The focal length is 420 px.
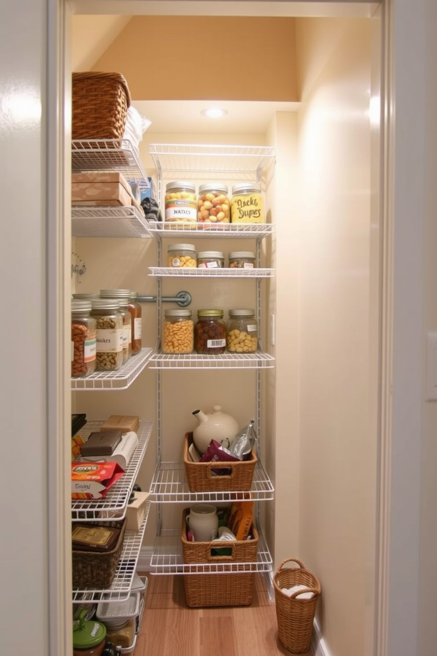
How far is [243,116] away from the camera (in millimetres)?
1987

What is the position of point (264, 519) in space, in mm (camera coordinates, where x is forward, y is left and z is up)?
(2199, -238, -994)

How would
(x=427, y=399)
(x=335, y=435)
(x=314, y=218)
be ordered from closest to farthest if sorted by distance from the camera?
(x=427, y=399) → (x=335, y=435) → (x=314, y=218)

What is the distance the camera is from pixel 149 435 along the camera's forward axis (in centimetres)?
207

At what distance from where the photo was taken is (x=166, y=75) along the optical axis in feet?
6.01

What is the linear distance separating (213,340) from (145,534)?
1.08 meters

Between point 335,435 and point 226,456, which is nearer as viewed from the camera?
point 335,435

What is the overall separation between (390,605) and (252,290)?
1556mm

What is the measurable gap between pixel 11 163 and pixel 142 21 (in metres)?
1.55

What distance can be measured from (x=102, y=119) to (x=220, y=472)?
1.44 m

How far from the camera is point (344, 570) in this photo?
4.40ft

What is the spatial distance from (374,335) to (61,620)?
88cm

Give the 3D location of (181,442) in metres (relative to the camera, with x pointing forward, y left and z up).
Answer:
(2.21, 0.19, -0.59)

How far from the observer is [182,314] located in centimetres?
195

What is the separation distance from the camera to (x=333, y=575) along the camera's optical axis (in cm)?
145

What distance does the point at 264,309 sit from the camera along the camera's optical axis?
221cm

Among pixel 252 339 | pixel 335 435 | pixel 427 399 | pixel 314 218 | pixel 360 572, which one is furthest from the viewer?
pixel 252 339

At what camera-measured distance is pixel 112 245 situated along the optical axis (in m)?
2.14

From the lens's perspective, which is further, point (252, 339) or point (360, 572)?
point (252, 339)

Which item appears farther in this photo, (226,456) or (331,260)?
(226,456)

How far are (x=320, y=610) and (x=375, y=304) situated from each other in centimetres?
134

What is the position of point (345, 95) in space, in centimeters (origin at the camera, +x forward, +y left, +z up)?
(132, -39, 72)

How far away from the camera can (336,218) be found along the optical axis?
4.69ft
